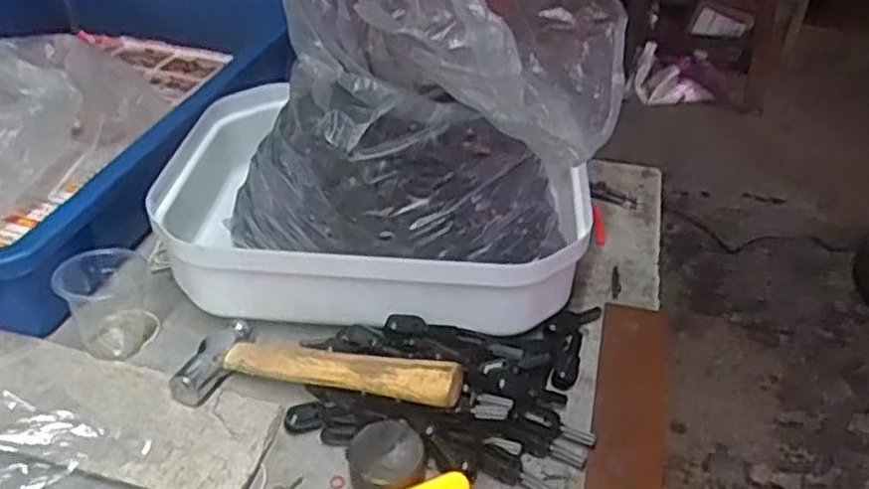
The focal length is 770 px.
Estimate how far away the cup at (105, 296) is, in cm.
46.4
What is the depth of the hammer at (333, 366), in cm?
43.2
